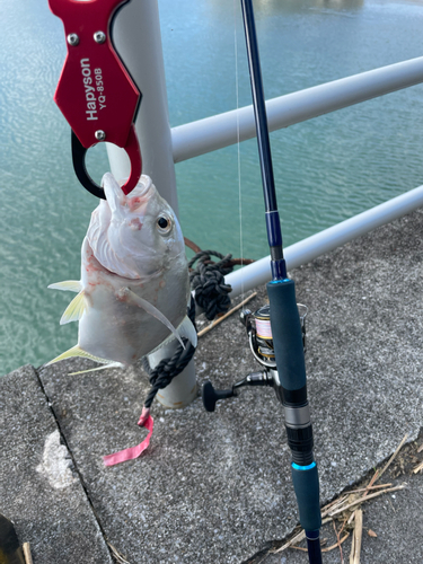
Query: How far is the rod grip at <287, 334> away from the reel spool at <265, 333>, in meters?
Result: 0.096 meters.
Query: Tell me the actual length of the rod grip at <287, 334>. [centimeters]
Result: 9.8 centimeters.
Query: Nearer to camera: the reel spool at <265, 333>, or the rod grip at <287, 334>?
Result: The rod grip.
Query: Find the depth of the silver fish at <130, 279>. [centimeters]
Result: 42.7 centimeters.
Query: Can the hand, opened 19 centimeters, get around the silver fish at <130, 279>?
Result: Yes.
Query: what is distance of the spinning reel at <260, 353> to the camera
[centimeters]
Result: 64.6 centimeters.
